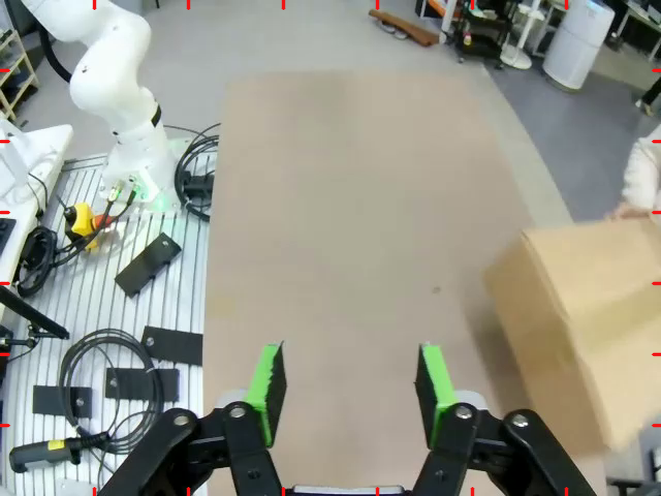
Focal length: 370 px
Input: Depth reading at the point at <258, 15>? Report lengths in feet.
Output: 9.0
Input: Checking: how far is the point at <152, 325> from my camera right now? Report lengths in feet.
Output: 2.2
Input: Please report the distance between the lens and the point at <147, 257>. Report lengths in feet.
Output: 2.3
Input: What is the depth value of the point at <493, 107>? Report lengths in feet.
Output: 7.4
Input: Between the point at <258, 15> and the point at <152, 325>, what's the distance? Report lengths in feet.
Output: 10.1
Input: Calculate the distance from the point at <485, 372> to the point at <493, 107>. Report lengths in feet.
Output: 7.5
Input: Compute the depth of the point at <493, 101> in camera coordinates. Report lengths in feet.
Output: 7.5
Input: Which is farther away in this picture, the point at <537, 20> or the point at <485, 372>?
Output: point at <537, 20>
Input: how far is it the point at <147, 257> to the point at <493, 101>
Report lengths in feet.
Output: 8.0
